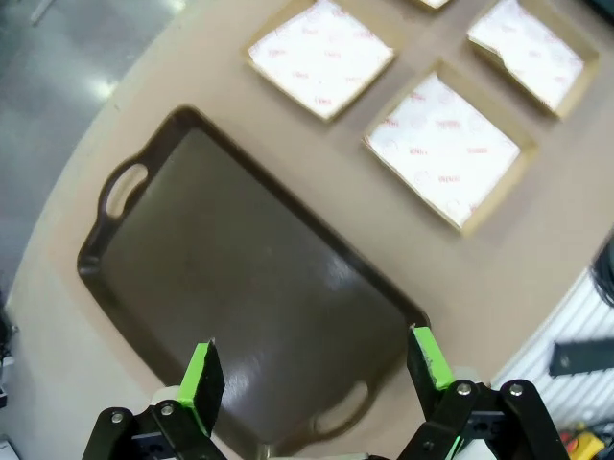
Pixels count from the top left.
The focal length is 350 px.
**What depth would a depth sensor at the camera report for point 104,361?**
131.9 cm

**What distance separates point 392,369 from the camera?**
33.6 cm

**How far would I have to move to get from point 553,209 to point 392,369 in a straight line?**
25.3 cm

